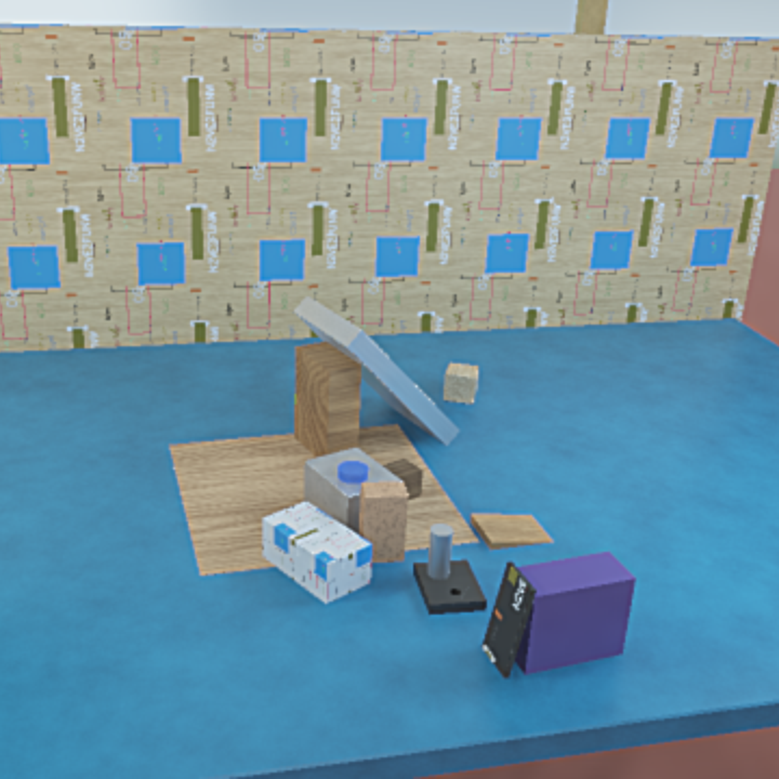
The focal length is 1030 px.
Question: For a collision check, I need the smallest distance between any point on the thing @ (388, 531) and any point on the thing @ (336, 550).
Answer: 0.016 metres.

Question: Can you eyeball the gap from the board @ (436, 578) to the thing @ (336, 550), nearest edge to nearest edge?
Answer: 0.045 metres.

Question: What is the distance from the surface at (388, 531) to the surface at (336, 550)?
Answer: 0.071 metres.

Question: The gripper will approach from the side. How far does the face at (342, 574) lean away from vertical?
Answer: 0 deg.

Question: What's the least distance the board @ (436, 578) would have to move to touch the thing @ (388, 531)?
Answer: 0.020 metres.

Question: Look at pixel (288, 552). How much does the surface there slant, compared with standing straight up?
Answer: 1 deg.

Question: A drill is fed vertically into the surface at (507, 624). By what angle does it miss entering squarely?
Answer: 80 deg.

